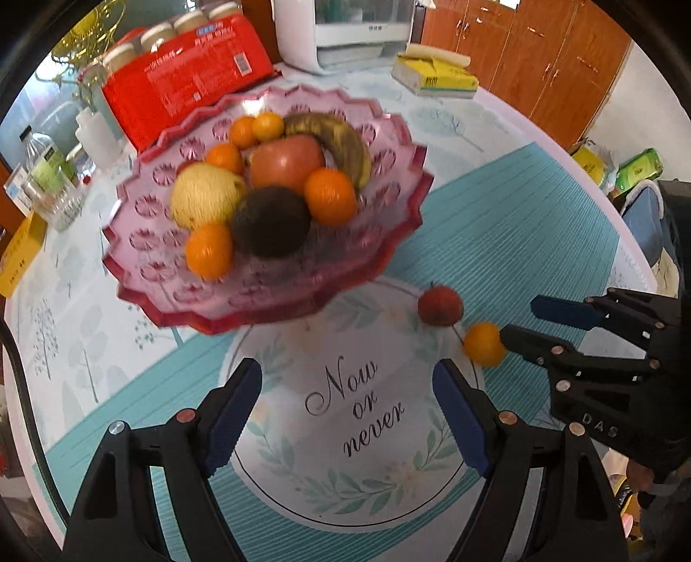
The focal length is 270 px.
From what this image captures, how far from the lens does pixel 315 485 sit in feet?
0.490

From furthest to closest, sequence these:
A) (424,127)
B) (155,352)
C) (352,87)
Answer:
(352,87) → (424,127) → (155,352)

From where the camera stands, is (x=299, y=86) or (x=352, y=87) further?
(x=352, y=87)

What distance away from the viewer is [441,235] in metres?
0.230

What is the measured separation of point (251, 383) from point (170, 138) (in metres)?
0.268

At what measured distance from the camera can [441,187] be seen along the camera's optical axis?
0.835 ft

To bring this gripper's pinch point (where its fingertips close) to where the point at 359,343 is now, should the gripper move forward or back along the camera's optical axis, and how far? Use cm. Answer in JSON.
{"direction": "forward", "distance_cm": 6.0}

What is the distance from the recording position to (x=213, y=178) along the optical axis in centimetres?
17.0

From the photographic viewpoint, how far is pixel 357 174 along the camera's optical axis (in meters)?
0.197

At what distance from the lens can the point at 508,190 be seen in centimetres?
26.2

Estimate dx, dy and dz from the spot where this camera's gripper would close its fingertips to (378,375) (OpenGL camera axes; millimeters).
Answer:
(25, -24, -51)

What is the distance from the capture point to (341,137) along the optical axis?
19.9 cm

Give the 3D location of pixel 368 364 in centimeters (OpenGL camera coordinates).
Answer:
(1.8, -5.1, -18.5)

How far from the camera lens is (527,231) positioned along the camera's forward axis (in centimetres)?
23.9

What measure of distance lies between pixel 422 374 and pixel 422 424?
0.123 feet

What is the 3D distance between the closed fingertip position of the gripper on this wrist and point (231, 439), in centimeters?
6.8

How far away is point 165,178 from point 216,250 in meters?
0.137

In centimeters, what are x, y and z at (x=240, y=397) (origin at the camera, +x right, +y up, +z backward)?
(-3.9, -4.0, -9.1)

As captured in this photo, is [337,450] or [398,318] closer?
[337,450]

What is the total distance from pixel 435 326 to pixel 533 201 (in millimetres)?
229

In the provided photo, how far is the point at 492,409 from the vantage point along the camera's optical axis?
0.074 metres

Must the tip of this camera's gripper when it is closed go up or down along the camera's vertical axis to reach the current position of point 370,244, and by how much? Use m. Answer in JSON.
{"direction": "up", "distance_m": 0.064}

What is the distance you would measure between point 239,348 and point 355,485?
0.132 m

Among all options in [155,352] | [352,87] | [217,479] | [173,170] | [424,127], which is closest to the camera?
[217,479]

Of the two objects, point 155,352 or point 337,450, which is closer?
point 337,450

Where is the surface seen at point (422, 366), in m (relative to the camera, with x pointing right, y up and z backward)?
(0.058, -0.054, -0.185)

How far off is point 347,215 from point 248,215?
2.80 inches
